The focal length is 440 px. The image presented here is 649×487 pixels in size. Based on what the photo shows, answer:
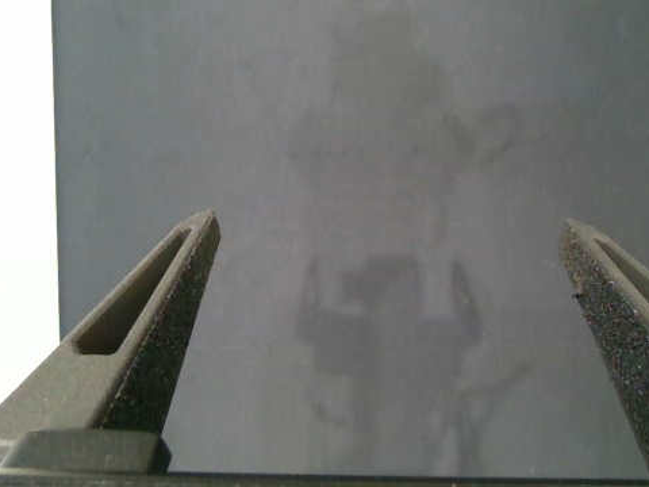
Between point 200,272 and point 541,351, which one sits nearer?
point 200,272

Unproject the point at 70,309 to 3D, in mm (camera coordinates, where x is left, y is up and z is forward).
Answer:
(203, -53, 365)

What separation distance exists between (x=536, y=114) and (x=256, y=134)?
21.4 cm

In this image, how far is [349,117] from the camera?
33.8 cm

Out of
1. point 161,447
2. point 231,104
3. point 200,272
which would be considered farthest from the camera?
point 231,104

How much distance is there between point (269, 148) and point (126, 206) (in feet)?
0.41

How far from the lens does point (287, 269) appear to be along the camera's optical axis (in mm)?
343

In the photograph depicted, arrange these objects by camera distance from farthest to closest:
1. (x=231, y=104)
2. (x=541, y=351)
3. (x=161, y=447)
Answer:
(x=231, y=104) → (x=541, y=351) → (x=161, y=447)

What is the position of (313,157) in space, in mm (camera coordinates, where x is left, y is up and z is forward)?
(8, 67, 342)

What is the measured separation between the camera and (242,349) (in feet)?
1.14

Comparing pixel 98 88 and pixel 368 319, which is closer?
pixel 368 319

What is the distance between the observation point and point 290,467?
1.117ft

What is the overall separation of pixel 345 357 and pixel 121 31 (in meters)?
0.32

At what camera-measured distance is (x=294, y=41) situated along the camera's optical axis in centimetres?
34.5

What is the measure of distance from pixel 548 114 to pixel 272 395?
300mm

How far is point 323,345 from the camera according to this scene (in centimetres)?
33.8

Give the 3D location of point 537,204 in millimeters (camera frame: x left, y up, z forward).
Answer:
(-159, 29, 316)

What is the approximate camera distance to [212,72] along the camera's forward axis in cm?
35.4

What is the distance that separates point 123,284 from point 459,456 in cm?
30.7

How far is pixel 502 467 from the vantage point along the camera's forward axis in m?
0.32

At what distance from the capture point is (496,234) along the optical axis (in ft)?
1.05

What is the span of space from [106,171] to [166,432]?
8.44 inches

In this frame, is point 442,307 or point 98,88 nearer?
point 442,307
